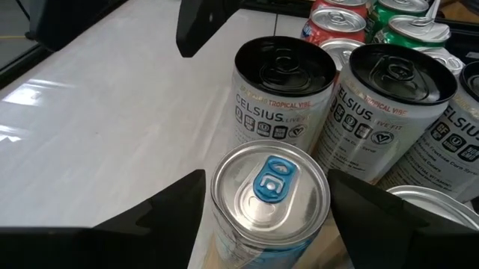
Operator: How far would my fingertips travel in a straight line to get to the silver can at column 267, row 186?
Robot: Around 17mm to the silver can at column 267, row 186.
